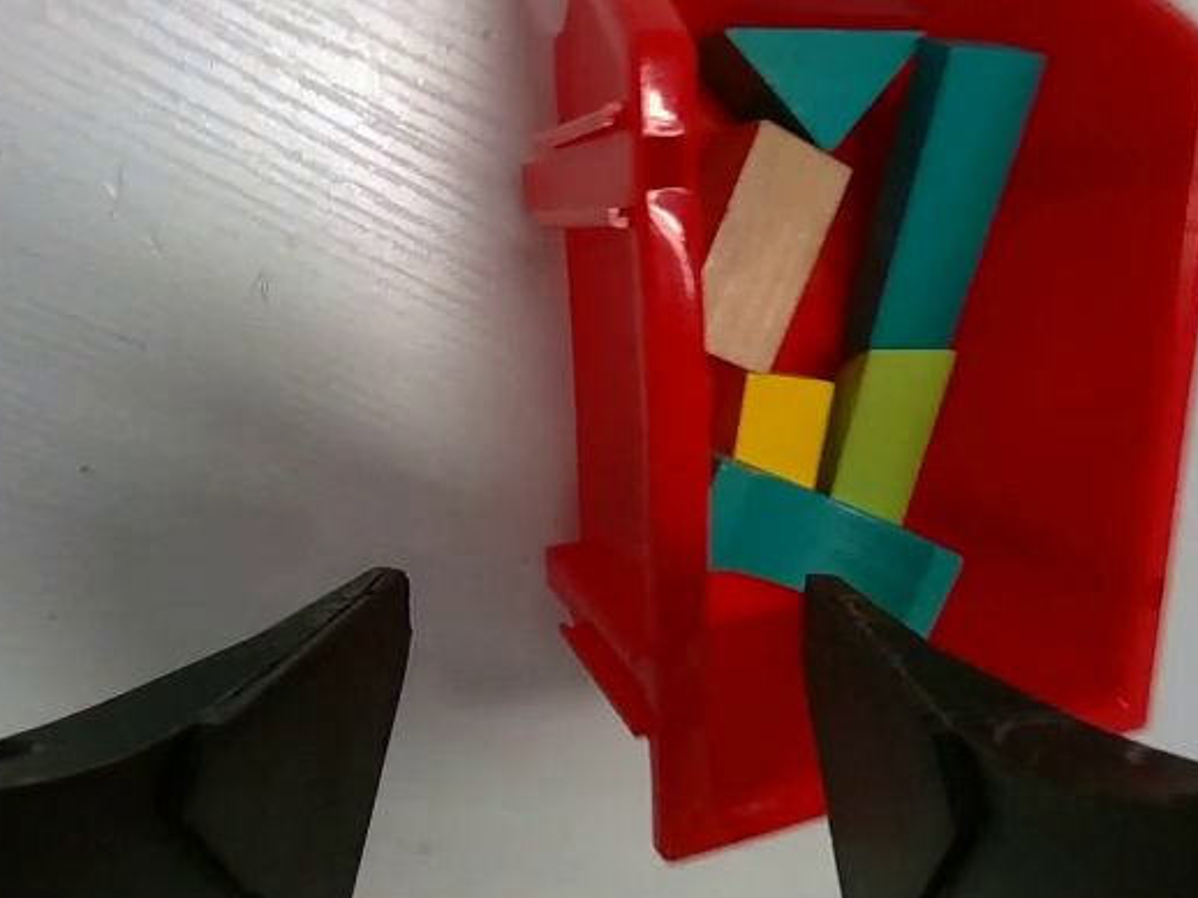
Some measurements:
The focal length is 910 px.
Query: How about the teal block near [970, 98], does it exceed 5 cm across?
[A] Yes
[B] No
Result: [B]
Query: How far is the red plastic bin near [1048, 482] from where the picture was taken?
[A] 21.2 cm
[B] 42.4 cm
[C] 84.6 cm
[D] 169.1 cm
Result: [A]
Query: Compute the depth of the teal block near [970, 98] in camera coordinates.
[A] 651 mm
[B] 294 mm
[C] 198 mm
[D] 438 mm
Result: [C]
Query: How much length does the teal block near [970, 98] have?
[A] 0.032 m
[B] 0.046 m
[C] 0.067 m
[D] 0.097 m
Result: [C]
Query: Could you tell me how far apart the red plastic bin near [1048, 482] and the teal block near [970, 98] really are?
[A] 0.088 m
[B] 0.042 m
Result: [A]
